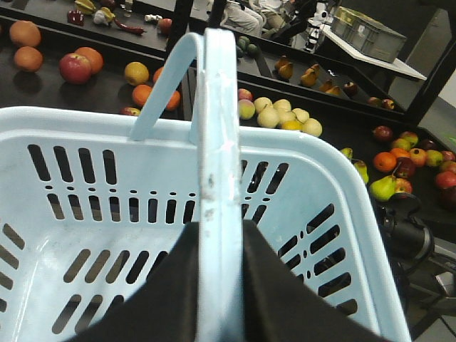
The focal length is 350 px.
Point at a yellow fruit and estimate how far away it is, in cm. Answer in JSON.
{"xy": [137, 72], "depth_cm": 119.1}
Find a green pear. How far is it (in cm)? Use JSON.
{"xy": [383, 187], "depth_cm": 108.2}
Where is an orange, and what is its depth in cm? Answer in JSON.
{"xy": [91, 58], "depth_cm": 115.2}
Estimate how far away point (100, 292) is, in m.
0.311
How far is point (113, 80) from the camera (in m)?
1.222
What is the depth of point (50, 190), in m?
0.283
